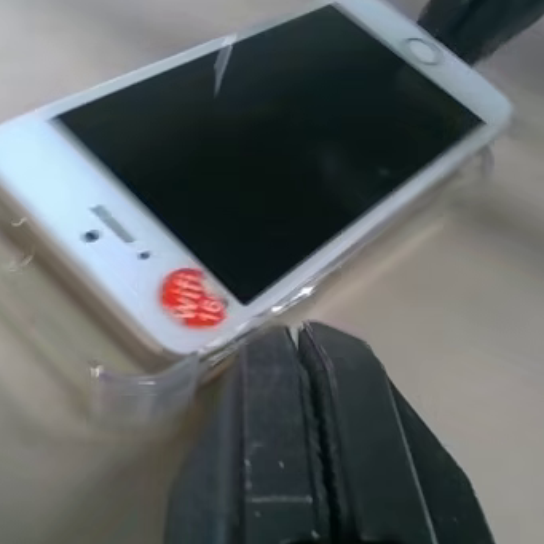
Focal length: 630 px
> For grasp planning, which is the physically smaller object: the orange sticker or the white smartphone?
the orange sticker
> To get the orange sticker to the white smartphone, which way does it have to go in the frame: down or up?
up
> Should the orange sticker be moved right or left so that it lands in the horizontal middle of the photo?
right
